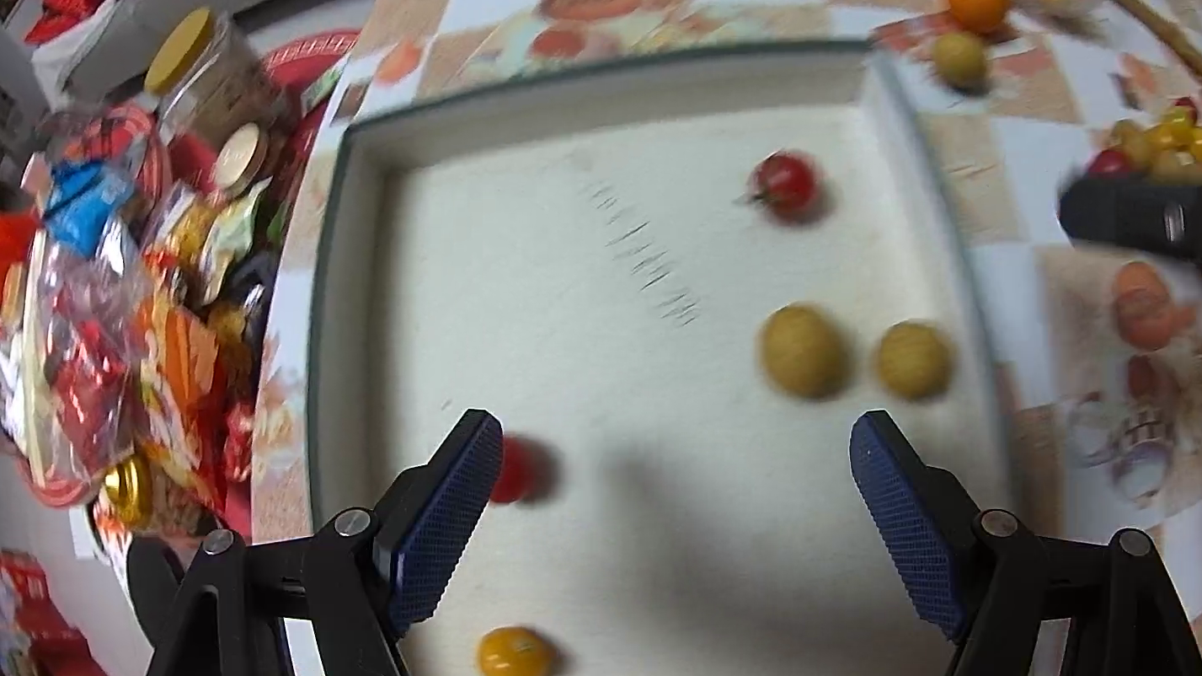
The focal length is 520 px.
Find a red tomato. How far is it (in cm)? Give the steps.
Location: (784, 182)
Edges: (764, 160), (812, 205)
Apparent size = √((812 - 764)² + (205 - 160)²) = 66 px
Physical size ≈ 2.2 cm
Depth = focal length × physical size / apparent size = 520 × 2.2 / 66 = 17.3 cm
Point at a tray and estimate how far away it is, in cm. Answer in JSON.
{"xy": [351, 240], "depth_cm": 16.7}
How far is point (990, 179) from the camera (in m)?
0.184
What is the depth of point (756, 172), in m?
0.169
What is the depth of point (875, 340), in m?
0.162
